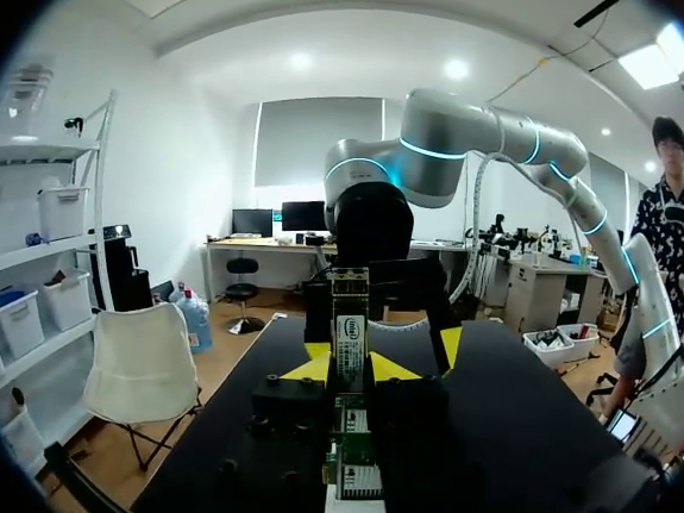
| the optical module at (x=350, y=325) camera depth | 10 cm. |
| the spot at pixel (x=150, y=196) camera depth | 169 cm. |
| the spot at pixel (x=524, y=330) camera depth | 153 cm. |
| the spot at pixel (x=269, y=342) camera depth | 57 cm. |
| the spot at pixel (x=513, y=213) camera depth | 265 cm. |
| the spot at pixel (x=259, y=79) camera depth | 220 cm. |
